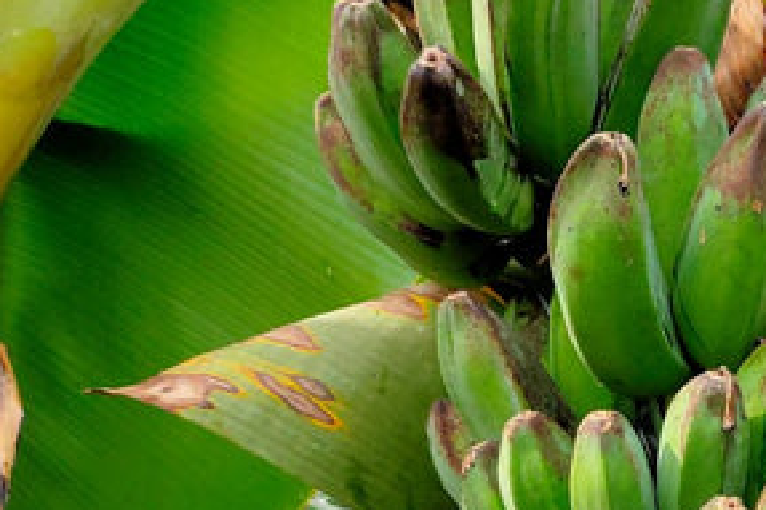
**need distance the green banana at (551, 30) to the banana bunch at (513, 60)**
23 mm.

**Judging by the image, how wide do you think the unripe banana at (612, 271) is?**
46 mm.

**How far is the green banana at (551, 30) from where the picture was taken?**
1016 mm.

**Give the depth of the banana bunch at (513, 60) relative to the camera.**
1023 mm.

